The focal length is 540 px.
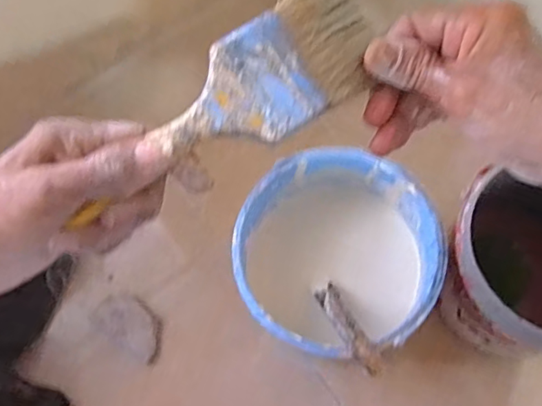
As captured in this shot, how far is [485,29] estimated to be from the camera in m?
0.259

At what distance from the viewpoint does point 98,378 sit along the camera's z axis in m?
0.633

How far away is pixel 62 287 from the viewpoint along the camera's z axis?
0.659 meters

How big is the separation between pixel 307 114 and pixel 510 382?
0.446 metres

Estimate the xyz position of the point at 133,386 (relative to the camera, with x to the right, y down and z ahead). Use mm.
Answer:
(-155, 208, 623)

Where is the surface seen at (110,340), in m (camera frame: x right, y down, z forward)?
(-0.186, 0.160, 0.640)

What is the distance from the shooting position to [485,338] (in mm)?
544

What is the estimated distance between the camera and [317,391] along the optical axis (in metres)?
0.607

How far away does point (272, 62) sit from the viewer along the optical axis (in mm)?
279

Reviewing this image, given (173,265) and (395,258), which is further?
(173,265)

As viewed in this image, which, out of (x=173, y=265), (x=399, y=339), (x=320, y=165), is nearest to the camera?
(x=399, y=339)

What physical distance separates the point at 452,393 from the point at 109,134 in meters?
0.480

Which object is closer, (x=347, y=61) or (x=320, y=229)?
(x=347, y=61)

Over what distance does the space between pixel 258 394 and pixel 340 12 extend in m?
0.459

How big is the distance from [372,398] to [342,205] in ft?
0.724

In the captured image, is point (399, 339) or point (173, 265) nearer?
point (399, 339)

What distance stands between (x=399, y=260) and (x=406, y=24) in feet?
0.994

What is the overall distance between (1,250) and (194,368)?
396mm

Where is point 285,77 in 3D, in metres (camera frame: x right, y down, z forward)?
(0.008, -0.066, 0.280)

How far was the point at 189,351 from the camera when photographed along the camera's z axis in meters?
0.629

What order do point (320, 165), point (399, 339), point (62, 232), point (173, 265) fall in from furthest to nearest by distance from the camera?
point (173, 265)
point (320, 165)
point (399, 339)
point (62, 232)

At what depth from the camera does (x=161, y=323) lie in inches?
25.19

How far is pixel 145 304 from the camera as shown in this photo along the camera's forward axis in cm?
64.3
